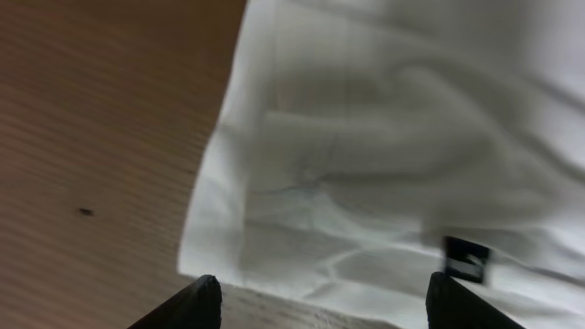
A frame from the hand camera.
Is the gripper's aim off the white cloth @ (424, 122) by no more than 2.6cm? no
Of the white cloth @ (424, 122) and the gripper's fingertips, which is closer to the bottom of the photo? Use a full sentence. The gripper's fingertips are nearer the bottom of the photo than the white cloth @ (424, 122).
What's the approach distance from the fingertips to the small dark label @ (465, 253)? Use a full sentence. The forward offset of the small dark label @ (465, 253) from the gripper's fingertips along the gripper's axis is 3.0cm.
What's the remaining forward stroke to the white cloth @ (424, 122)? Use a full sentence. Looking down the gripper's axis, the fingertips are behind the white cloth @ (424, 122) by 4.6cm.
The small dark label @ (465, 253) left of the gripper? no
